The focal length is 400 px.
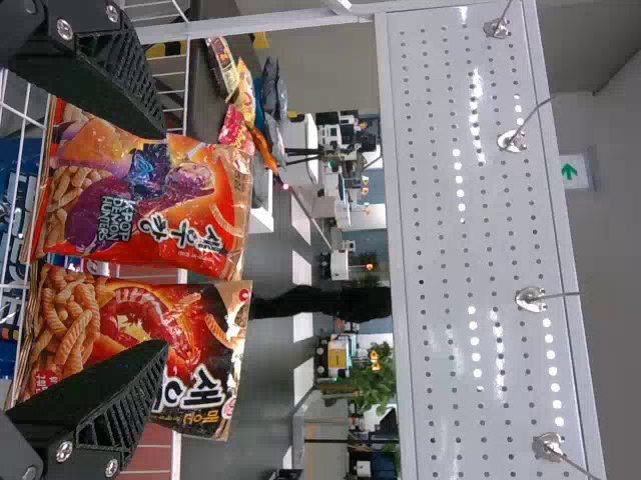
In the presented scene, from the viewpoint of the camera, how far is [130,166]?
40.4cm

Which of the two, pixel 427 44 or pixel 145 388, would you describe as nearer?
pixel 145 388

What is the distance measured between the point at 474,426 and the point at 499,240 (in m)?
0.198

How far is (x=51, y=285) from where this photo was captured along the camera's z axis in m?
0.365

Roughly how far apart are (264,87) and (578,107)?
6.206ft

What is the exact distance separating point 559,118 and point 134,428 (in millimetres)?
2767

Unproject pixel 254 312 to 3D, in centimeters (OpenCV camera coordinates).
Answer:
(-72.1, 77.5, 407.3)

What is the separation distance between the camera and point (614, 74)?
82.61 inches

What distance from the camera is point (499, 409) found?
401 millimetres

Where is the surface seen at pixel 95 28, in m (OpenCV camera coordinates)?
(-0.062, -0.057, 0.106)

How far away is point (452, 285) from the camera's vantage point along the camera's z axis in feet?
1.403

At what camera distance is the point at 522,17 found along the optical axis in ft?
1.567

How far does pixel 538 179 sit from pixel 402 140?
161mm

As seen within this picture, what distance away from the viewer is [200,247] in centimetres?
42.0

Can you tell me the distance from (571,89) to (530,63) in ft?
7.351

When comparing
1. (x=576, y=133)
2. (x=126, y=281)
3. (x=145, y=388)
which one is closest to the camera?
(x=145, y=388)

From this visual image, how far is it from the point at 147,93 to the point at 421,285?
0.351m

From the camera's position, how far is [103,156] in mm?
394

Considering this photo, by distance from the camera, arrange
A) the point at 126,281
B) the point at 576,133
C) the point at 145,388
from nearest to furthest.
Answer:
the point at 145,388 → the point at 126,281 → the point at 576,133

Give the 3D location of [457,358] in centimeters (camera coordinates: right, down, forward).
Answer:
(13.9, 12.8, 41.4)

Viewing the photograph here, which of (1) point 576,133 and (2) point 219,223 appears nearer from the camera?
(2) point 219,223

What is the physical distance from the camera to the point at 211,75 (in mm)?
1300
